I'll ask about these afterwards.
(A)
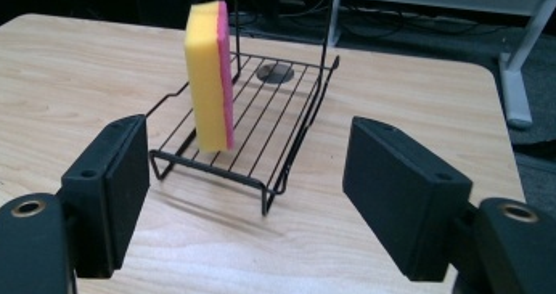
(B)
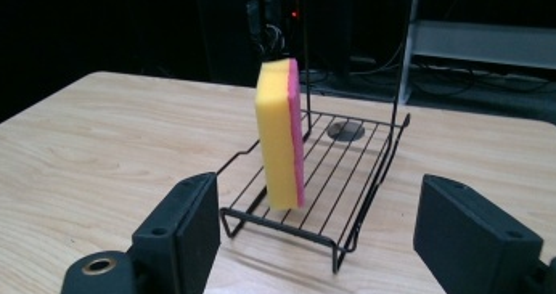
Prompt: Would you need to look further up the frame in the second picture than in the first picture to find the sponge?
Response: No.

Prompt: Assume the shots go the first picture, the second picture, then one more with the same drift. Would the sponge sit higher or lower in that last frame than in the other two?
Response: Lower.

